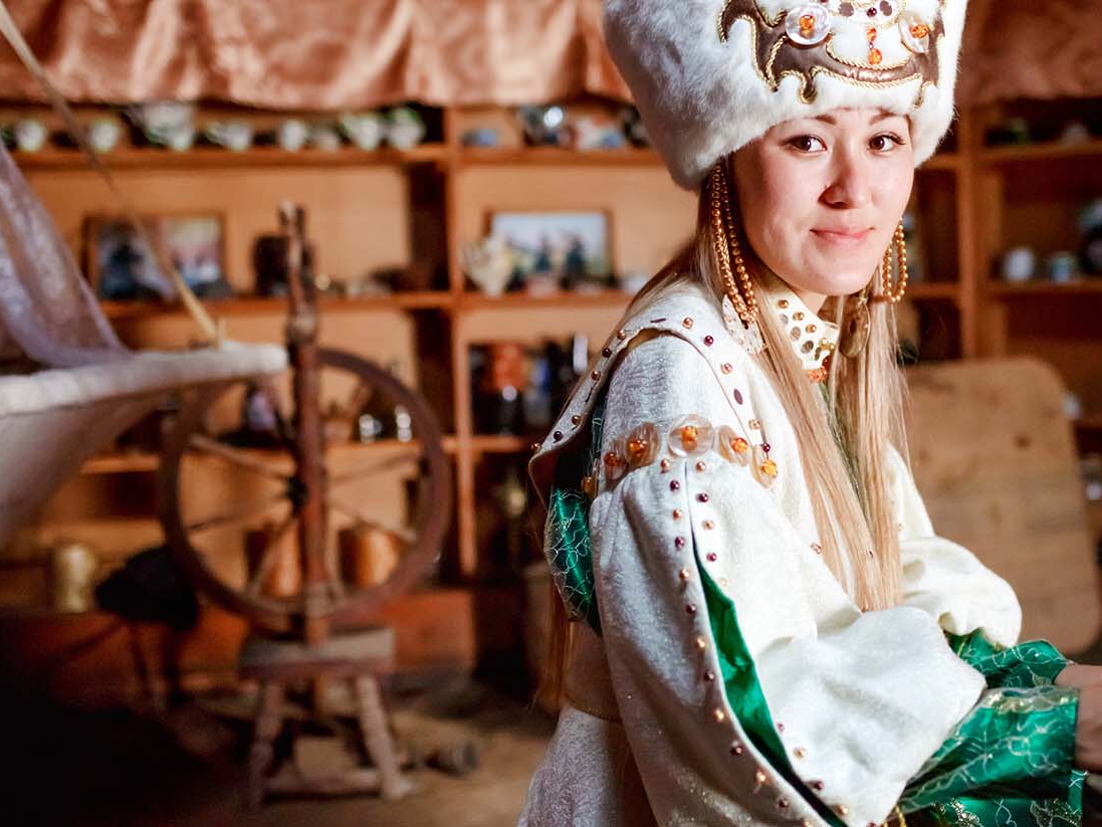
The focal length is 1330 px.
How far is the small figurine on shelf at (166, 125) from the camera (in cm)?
419.1
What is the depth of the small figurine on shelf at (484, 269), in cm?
441.8
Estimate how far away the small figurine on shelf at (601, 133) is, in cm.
445.3
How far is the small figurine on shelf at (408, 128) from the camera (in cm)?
430.1
